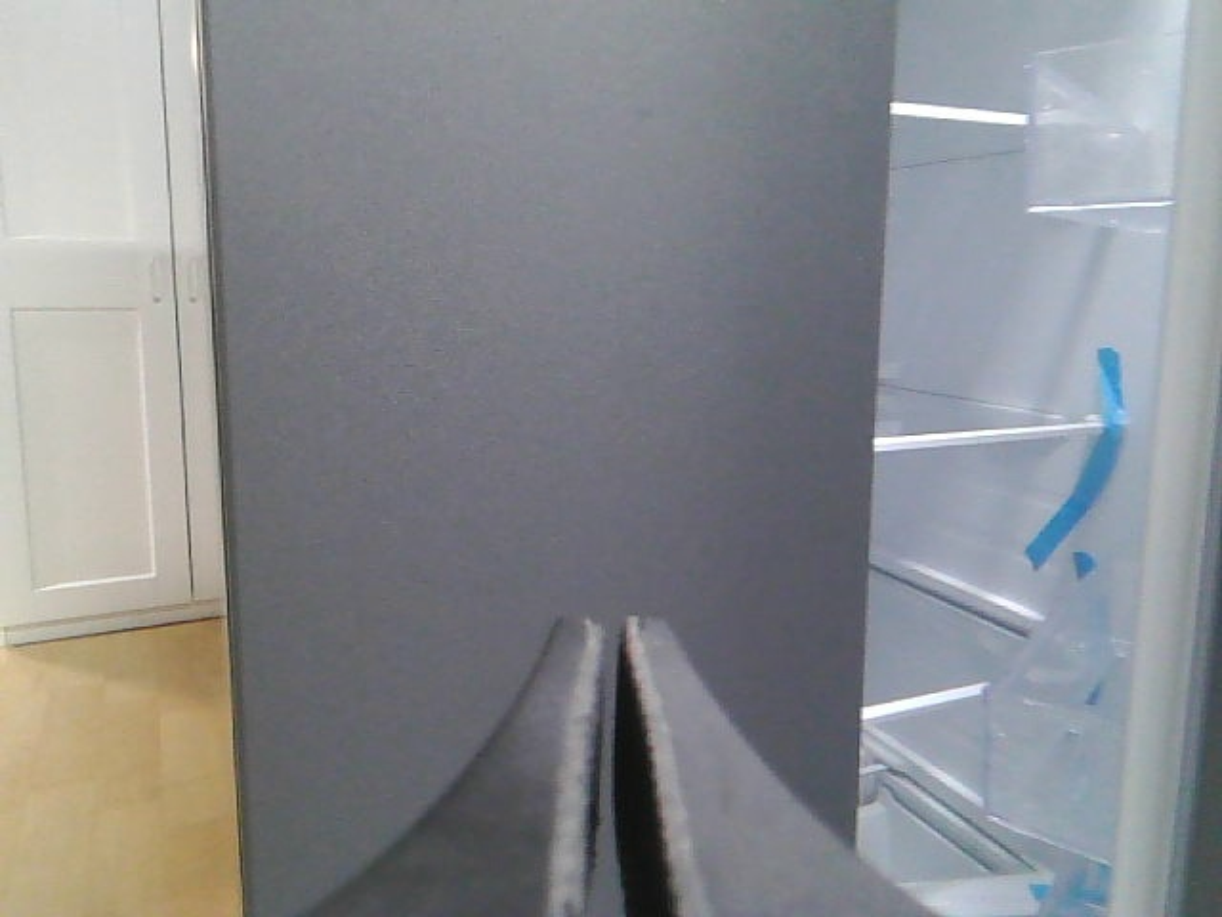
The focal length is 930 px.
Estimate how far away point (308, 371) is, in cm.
51.2
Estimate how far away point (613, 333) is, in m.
0.587
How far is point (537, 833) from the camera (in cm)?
6.4
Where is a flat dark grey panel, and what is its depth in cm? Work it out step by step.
Location: (556, 325)
Edge pixels: (224, 458), (871, 458)
Apparent span = 871 - 224 = 647 px
Actual span ≈ 43.3 cm
Distance from the camera = focal length * actual span / apparent span = 930 * 43.3 / 647 = 62.2 cm
